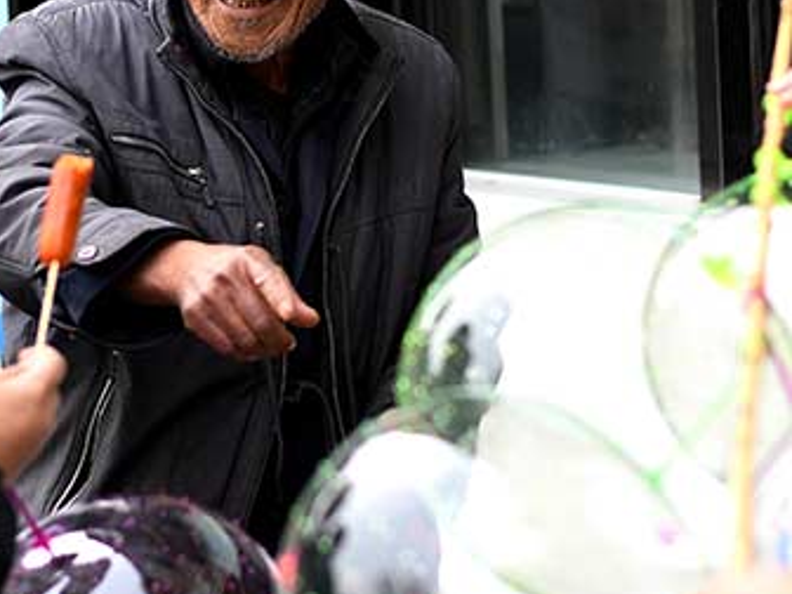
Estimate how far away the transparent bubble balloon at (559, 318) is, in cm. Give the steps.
Edges: (395, 383), (650, 385)
Actual size ≈ 25.6 cm
Size in the image = √((650 - 395)² + (385 - 383)²) = 255 px
Focal length ≈ 2710 px
Distance from the camera = focal length · actual size / size in the image = 2710 · 25.6 / 255 = 272.1 cm
